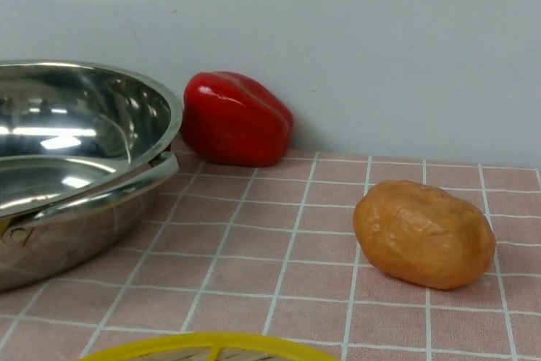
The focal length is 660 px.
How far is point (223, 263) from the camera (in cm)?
41.3
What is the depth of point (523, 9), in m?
0.477
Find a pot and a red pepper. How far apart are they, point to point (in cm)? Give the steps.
Pot: at (22, 163), depth ≈ 52.0 cm
Red pepper: at (237, 121), depth ≈ 49.7 cm
Offset across the image ≈ 17.5 cm
Depth offset = 52.0 - 49.7 = 2.3 cm
Distance = sqrt(offset across the image^2 + depth offset^2) = sqrt(17.5^2 + 2.3^2) = 17.7 cm
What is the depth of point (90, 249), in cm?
40.1
